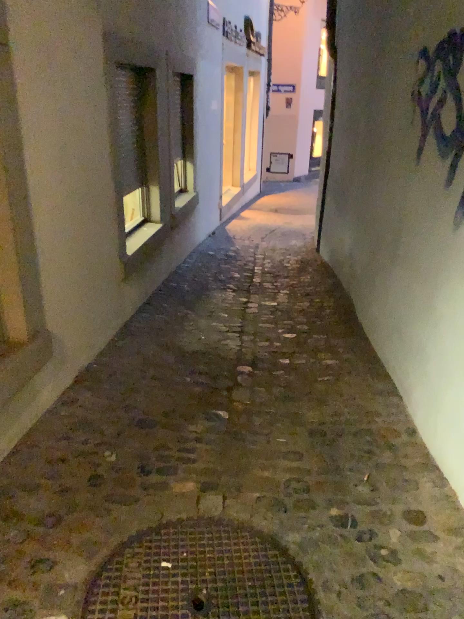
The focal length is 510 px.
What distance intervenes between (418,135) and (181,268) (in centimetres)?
277

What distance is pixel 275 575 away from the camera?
64.0 inches

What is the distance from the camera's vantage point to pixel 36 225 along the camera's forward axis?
2189mm

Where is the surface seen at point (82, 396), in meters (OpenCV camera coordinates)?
(-0.74, 0.47, 2.55)

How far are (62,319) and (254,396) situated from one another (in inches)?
41.0

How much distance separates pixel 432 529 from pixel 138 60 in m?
3.17

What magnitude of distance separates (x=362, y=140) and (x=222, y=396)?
2499 millimetres

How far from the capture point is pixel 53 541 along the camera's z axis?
170 centimetres

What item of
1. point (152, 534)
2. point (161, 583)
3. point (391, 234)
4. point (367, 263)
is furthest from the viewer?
point (367, 263)

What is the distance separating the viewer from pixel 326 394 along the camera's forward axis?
2.69 m

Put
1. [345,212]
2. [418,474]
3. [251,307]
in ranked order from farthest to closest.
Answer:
[345,212], [251,307], [418,474]

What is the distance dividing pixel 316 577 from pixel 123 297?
2.29 meters

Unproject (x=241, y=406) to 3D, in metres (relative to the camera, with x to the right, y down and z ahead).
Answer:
(0.05, 0.52, 2.57)

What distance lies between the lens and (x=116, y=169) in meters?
3.21

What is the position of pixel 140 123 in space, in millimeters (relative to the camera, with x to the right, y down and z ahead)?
(-673, -1329, 3789)

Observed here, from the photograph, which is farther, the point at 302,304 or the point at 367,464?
the point at 302,304

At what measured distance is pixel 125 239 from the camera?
11.5 feet

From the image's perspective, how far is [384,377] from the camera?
9.38ft

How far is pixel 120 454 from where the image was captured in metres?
2.16

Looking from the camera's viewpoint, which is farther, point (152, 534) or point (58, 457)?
point (58, 457)

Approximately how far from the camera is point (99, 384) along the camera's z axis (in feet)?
8.79

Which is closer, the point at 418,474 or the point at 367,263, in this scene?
the point at 418,474

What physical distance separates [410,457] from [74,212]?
6.38 feet
